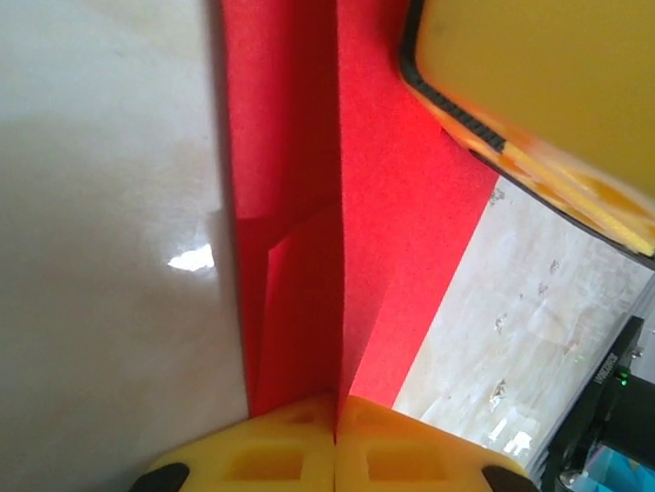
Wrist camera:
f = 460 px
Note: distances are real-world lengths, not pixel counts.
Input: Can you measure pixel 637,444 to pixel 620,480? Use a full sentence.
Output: As the crow flies, pixel 637,444 to pixel 620,480 is 460 millimeters.
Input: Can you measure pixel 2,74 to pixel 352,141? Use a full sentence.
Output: As the crow flies, pixel 2,74 to pixel 352,141 is 44 millimeters.
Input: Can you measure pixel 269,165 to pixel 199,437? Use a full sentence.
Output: As the crow flies, pixel 269,165 to pixel 199,437 is 44 millimeters.
